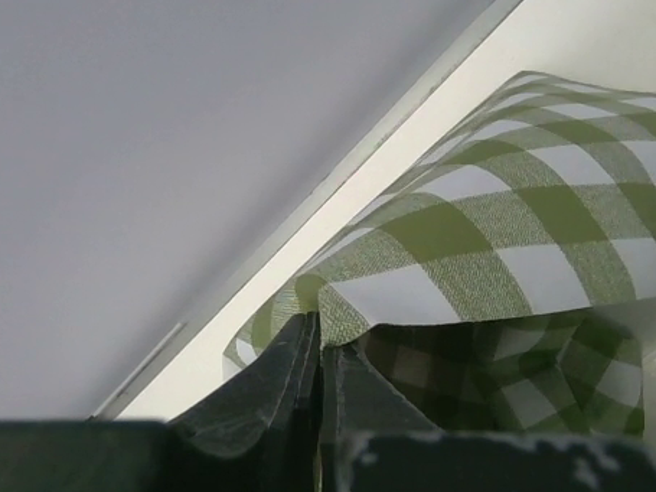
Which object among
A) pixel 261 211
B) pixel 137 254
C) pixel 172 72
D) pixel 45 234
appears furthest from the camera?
pixel 261 211

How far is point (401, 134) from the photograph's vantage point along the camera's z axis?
47.0cm

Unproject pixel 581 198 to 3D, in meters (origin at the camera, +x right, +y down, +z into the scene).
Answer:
(0.085, -0.016, 0.189)

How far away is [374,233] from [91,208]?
0.322m

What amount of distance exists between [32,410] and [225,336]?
0.225 meters

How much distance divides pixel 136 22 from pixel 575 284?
293mm

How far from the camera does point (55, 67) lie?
0.338 meters

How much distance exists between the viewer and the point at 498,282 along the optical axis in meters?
0.159

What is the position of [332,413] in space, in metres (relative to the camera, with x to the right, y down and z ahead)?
(0.001, 0.025, 0.084)

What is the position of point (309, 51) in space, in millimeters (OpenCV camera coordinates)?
(-14, -142, 421)

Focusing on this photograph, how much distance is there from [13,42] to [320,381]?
12.02 inches

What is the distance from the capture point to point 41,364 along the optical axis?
53.7 cm

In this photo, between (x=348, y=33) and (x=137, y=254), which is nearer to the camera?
(x=348, y=33)

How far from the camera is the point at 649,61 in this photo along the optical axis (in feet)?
1.198

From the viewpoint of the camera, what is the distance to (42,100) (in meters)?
0.348

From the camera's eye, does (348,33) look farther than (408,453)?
Yes

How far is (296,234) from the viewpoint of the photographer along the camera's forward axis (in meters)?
0.515

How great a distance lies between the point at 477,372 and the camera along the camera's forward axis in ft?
1.037

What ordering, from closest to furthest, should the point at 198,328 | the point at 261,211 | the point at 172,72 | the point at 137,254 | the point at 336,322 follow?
the point at 336,322, the point at 172,72, the point at 137,254, the point at 261,211, the point at 198,328

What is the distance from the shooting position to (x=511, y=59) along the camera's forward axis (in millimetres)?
424

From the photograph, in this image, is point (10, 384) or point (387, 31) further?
point (10, 384)

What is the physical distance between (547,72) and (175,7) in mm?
255

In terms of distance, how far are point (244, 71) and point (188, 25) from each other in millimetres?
57
